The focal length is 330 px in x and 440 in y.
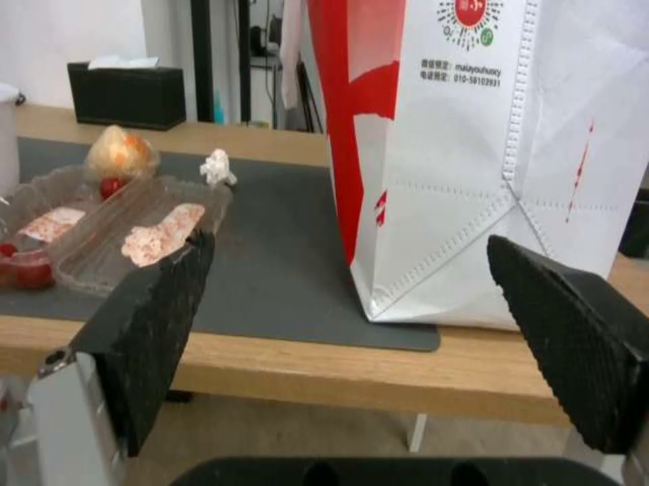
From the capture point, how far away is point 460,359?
26.6 cm

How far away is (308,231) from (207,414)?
923 mm

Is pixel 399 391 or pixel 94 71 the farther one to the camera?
pixel 94 71

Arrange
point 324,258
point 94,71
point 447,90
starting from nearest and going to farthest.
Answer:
point 447,90, point 324,258, point 94,71

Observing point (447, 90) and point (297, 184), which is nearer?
point (447, 90)

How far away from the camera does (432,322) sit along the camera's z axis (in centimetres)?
28.5

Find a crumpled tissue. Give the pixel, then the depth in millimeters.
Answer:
(217, 167), 491 millimeters

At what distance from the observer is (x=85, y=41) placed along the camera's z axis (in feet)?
2.616

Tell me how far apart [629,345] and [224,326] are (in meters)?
0.254

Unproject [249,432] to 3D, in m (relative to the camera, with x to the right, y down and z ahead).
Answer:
(-0.257, 0.482, 1.099)

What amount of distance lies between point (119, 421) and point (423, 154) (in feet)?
0.719

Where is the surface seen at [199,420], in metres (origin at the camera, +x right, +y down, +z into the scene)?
(-0.424, 0.455, 1.103)

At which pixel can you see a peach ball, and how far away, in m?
(121,153), 0.468 m

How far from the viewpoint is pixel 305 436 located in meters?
1.113

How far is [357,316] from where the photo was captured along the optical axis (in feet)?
0.962

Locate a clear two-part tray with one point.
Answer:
(101, 232)

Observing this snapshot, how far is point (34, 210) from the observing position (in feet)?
1.172

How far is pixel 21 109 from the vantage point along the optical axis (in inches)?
30.75

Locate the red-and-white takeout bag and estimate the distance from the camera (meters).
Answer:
(487,155), 0.238 meters

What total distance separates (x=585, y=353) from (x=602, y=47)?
0.706ft

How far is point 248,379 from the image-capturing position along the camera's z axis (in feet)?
0.787
